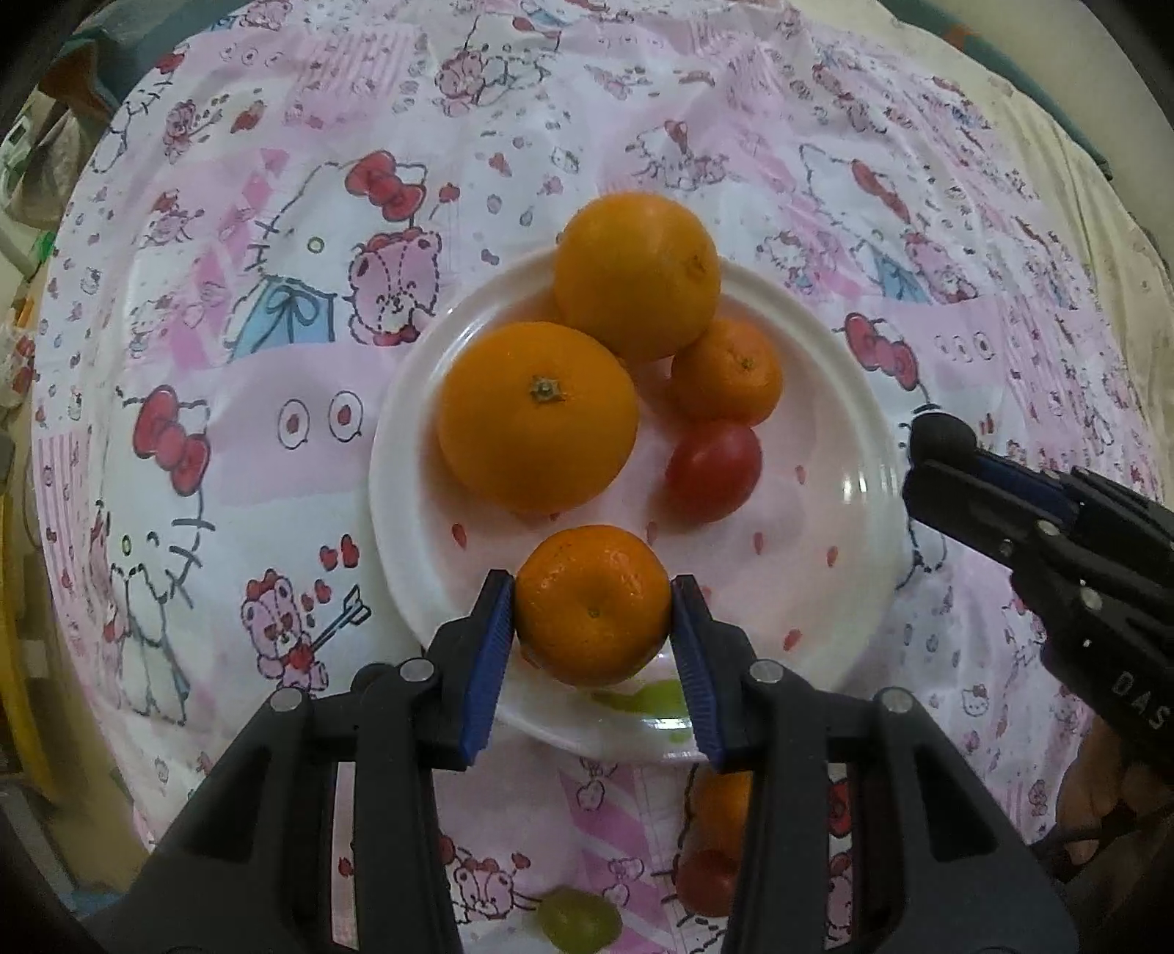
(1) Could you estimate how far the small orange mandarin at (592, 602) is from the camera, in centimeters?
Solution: ~10.4 centimeters
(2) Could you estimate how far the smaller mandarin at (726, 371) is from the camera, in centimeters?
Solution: ~15.5 centimeters
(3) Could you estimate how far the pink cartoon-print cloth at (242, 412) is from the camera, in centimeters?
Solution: ~13.8 centimeters
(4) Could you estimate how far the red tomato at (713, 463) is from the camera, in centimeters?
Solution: ~14.9 centimeters
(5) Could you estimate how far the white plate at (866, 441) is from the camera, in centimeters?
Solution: ~16.4 centimeters
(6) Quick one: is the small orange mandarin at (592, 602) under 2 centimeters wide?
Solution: No
